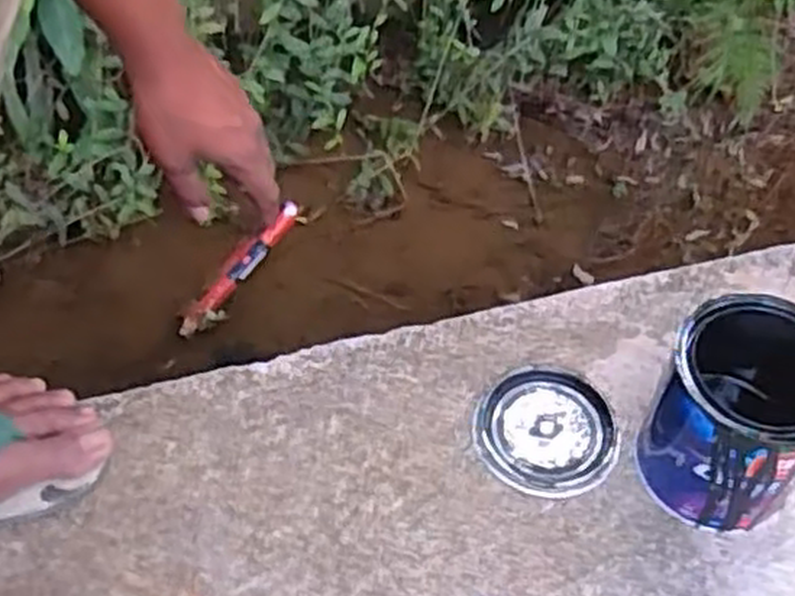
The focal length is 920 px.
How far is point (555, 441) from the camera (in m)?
0.66
